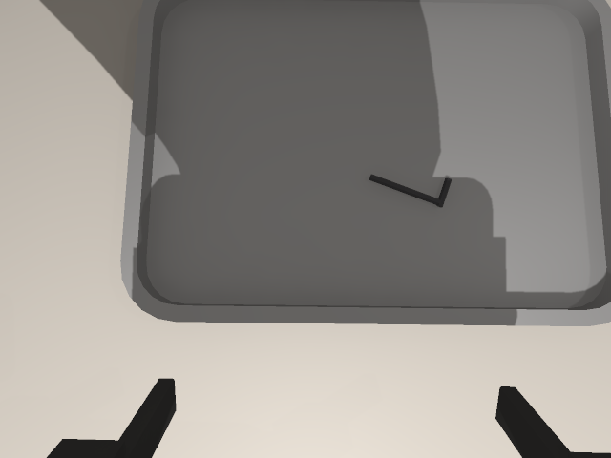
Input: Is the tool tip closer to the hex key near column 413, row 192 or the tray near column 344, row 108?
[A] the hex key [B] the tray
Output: [A] the hex key
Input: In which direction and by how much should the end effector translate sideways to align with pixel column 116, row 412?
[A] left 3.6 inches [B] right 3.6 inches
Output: [A] left 3.6 inches
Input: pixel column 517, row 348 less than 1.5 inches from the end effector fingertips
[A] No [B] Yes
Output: [A] No
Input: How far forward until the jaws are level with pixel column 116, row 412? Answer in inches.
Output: 1.3 inches
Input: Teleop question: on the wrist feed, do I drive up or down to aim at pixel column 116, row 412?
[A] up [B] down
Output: [B] down
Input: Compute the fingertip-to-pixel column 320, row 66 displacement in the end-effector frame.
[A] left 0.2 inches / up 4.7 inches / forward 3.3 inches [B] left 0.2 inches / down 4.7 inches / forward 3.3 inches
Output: [A] left 0.2 inches / up 4.7 inches / forward 3.3 inches
